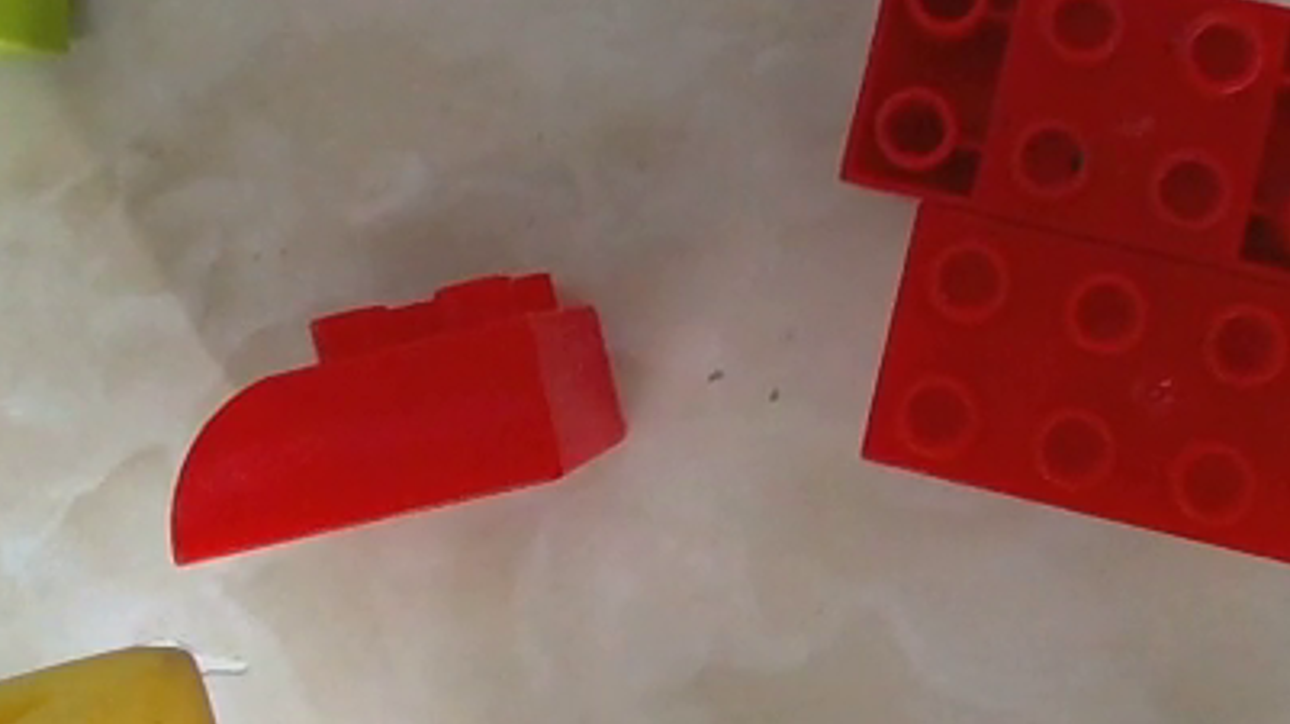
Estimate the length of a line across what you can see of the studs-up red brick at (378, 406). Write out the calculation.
Real span ≈ 2.5 cm
Opposite edges: (354, 309), (404, 509)
Span in pixels = √((404 - 354)² + (509 - 309)²) = 206 px
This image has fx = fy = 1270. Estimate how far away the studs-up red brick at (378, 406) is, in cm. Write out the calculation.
Distance from the camera = focal length · real span / span in pixels = 1270 · 2.5 / 206 = 15.4 cm
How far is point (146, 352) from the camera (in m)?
0.180
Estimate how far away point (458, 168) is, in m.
0.176
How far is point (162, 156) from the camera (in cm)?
18.1
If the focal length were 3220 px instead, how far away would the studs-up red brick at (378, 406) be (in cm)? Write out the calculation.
Distance from the camera = focal length · real span / span in pixels = 3220 · 2.5 / 206 = 39.1 cm
